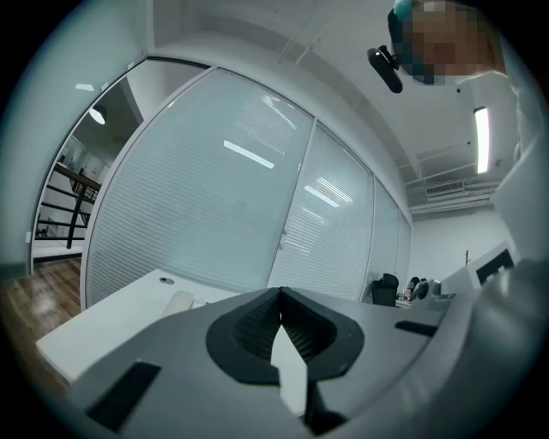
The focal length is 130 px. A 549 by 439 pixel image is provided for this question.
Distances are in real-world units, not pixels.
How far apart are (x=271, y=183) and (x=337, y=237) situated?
662mm

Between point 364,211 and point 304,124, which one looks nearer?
point 304,124

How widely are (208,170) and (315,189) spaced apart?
714 millimetres

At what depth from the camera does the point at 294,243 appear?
79.6cm

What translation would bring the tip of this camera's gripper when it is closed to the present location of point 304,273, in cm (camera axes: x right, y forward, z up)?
(18.8, 69.6, -30.2)

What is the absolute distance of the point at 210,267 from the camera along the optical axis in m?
0.59

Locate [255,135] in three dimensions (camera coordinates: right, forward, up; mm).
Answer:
(-131, 760, 557)

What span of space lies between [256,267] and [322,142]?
1161mm

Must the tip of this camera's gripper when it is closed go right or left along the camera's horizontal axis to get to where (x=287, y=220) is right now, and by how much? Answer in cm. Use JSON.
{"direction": "right", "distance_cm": 7.0}

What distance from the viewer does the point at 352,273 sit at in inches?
40.16

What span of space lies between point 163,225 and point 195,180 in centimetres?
27.6

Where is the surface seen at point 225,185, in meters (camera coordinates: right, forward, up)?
(-0.270, 0.662, 0.188)

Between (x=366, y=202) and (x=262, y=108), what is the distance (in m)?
1.35

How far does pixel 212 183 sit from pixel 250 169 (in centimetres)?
23.2

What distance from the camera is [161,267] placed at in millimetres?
492

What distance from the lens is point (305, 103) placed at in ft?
3.31

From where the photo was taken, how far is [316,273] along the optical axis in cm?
84.5

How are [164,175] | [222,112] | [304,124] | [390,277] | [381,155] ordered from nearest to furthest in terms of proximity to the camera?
[164,175] → [222,112] → [304,124] → [390,277] → [381,155]

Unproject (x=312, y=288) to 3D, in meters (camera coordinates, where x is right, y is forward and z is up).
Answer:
(0.261, 0.821, -0.476)

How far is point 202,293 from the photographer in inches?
18.10

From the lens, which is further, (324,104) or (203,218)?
(324,104)

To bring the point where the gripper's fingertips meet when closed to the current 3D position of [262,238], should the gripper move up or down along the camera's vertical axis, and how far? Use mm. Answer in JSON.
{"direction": "down", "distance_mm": 52}

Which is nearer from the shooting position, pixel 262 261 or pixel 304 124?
pixel 262 261

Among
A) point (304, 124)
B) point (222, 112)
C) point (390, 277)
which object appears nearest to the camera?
point (222, 112)

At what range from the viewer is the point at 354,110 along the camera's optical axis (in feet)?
4.85

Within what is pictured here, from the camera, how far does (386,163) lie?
172.2 cm

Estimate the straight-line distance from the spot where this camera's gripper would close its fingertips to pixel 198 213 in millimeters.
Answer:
631
